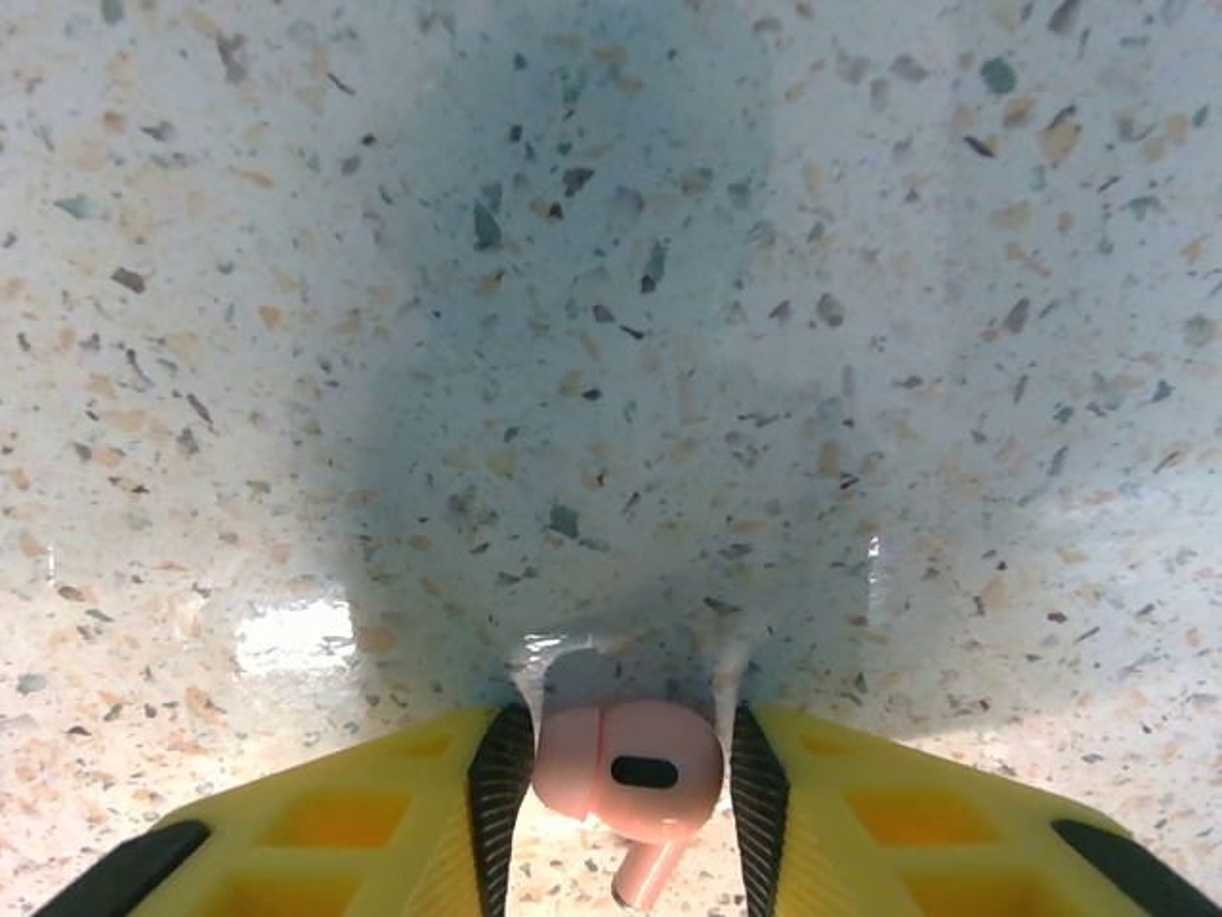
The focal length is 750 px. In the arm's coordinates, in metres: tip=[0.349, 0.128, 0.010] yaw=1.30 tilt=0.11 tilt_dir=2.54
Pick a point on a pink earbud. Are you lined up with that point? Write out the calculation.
Pink earbud: at (631, 767)
Spot straight below the gripper: (624, 744)
Error right in the picture ≈ 0.001 m
Error up in the picture ≈ 0.004 m
Picture right, in the arm's axes = (cos(yaw), sin(yaw)) = (cos(1.30), sin(1.30)) = (0.267, 0.964)
Picture up, in the arm's axes = (-sin(yaw), cos(yaw)) = (-0.964, 0.267)
Move = error right × picture right + error up × picture up = 0.001 × (0.267, 0.964) + 0.004 × (-0.964, 0.267) = (-0.004, 0.002) m
New position = tip + move = (0.349, 0.128) + (-0.004, 0.002) = (0.345, 0.130) m
Length of the move = √((-0.004)² + 0.002²) = 0.004 m
Lined up (within 0.02 m)? 0.004 < 0.02, so yes
